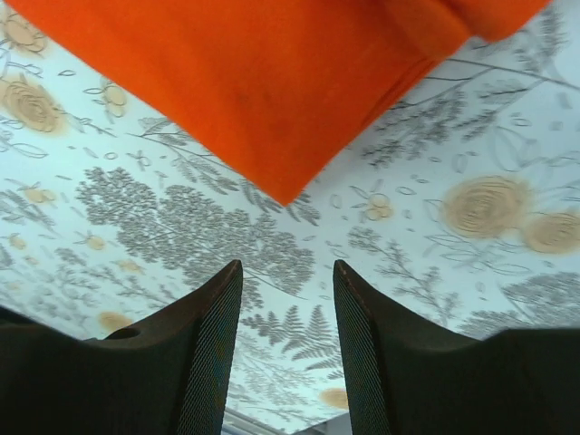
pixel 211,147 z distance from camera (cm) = 17
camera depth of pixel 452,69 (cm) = 14
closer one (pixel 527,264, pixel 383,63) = pixel 383,63
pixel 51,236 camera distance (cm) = 25
